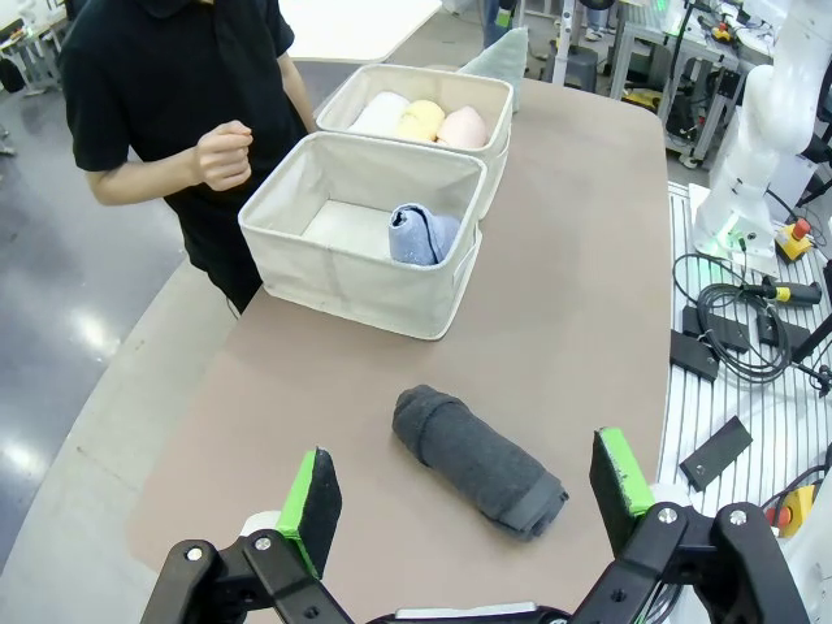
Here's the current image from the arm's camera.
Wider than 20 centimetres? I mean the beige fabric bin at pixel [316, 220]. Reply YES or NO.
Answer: YES
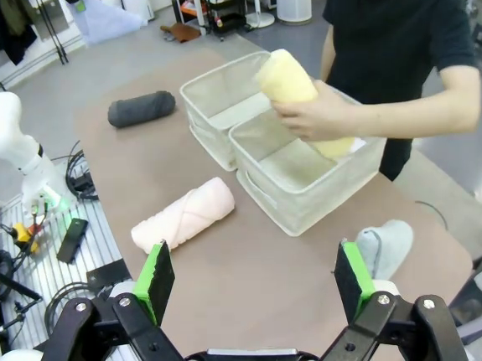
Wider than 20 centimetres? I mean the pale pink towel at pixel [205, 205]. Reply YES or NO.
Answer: NO
